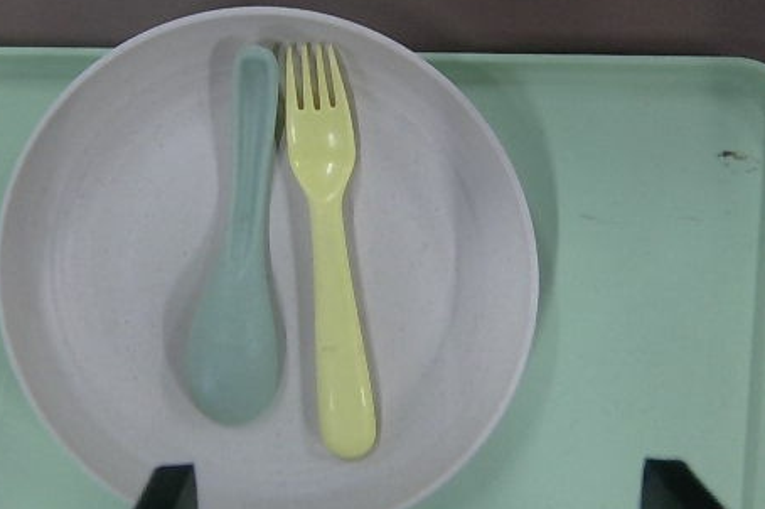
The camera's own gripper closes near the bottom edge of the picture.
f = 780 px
In the gripper's forward direction, the gap from the tips to the fork near 322,149 measures 0.143 m.
Measured against the claw, the off-white plate near 120,187 lies left.
Along where the gripper points, the separation between its tips and the grey-green spoon near 231,354 is 0.148 m.
With the gripper as reference, the grey-green spoon near 231,354 sits to the left.
Measured left/right from the fingertips, the fork near 322,149 sits 0.026 m to the left.
The approach-axis offset between the TCP and the off-white plate near 120,187 is 0.149 m.
